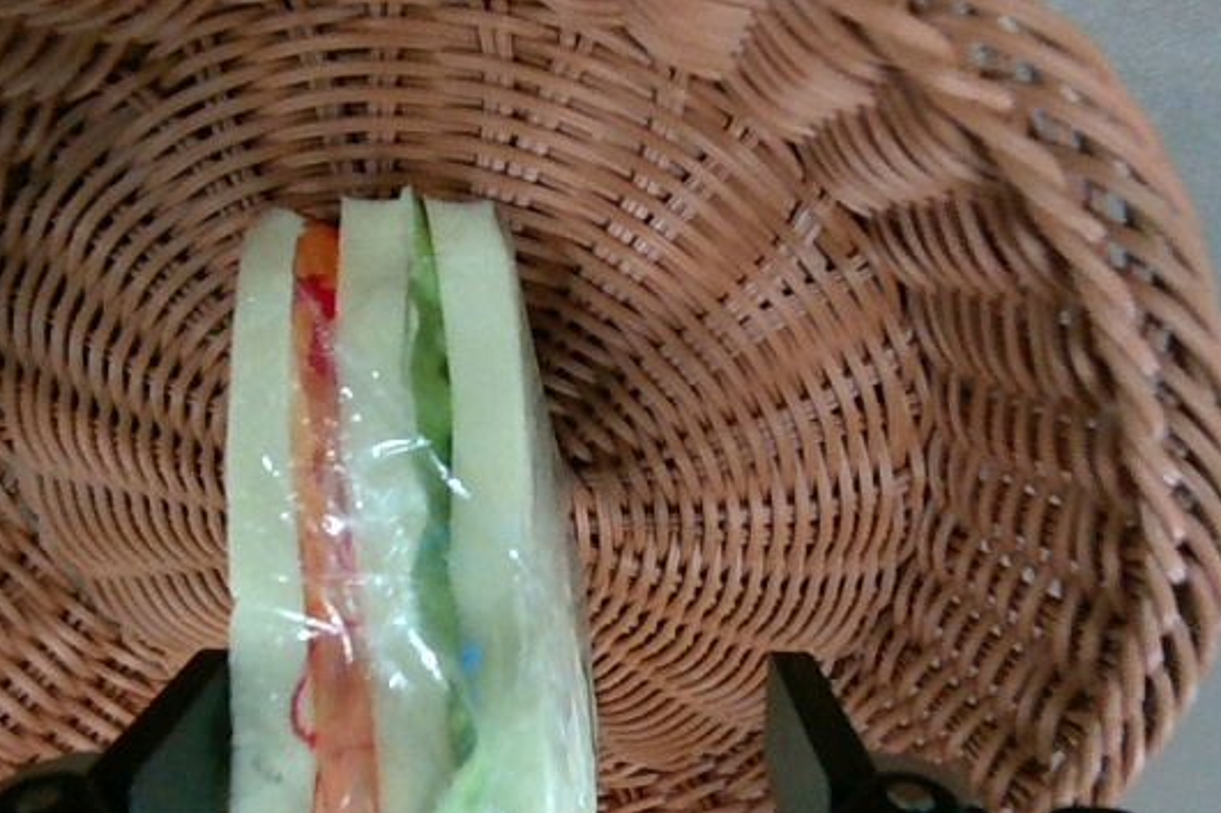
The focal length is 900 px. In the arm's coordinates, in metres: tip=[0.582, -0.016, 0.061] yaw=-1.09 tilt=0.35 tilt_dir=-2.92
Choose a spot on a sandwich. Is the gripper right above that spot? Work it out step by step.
Sandwich: pixel (402, 574)
Where the gripper would land: (513, 664)
Offset right in the image: about -0.014 m
Offset up in the image: about 0.031 m
Image right, in the arm's axes = (cos(yaw), sin(yaw)) = (cos(-1.09), sin(-1.09)) = (0.462, -0.887)
Image up, in the arm's axes = (-sin(yaw), cos(yaw)) = (0.887, 0.462)
Move = offset right * image right + offset up * image up = -0.014 * (0.462, -0.887) + 0.031 * (0.887, 0.462) = (0.021, 0.027) m
Goal = tip + move = (0.582, -0.016) + (0.021, 0.027) = (0.603, 0.011) m
Distance to move = sqrt(0.021^2 + 0.027^2) = 0.034 m
Lined up (within 0.02 m)? 0.034 >= 0.02, so no
